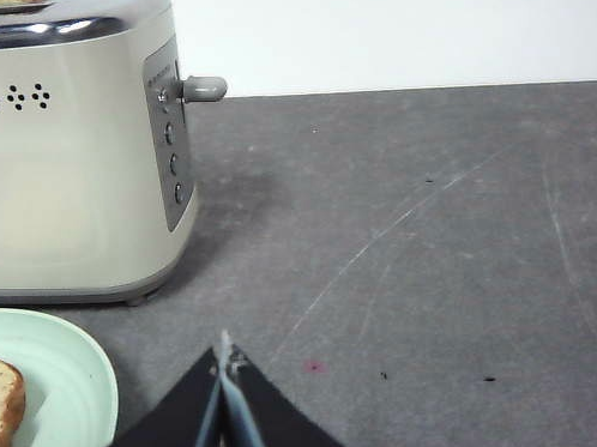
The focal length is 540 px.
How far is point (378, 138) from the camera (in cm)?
58.3
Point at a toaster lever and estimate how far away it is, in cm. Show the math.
Location: (203, 86)
Edges: (182, 89), (227, 89)
Size in pixels = 227 − 182 = 45 px
Real size ≈ 3.1 cm
Depth = focal length × real size / size in pixels = 540 × 3.1 / 45 = 37.2 cm
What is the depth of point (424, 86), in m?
0.72
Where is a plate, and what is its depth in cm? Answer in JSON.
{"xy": [77, 384], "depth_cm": 29.6}
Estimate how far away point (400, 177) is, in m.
0.50
